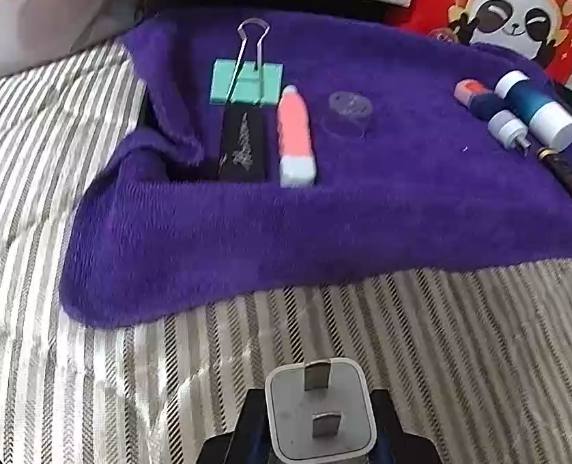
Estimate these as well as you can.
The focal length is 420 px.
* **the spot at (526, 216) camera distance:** 0.18 meters
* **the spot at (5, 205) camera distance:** 0.18 meters
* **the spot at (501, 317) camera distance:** 0.18 meters
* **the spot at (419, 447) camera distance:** 0.08 meters
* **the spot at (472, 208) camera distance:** 0.17 meters
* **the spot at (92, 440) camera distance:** 0.12 meters
